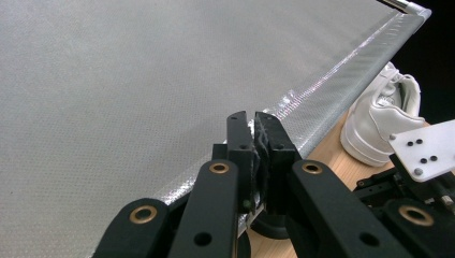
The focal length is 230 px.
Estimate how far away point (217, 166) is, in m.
0.077
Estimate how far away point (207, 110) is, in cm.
16.0
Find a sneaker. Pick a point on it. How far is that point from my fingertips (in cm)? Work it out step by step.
Where the fingertips would meet: pixel (247, 144), depth ≈ 11.4 cm
Sneaker: pixel (383, 115), depth ≈ 31.9 cm
Ahead = object depth - fingertip depth = 31.9 - 11.4 = 20.5 cm
Right of the fingertips ≈ 20.5 cm
Down from the fingertips ≈ -2.6 cm
Total distance = sqrt(ahead^2 + right^2 + down^2) = sqrt(20.5^2 + 20.5^2 + (-2.6)^2) = 29.1 cm
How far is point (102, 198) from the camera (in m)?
0.100
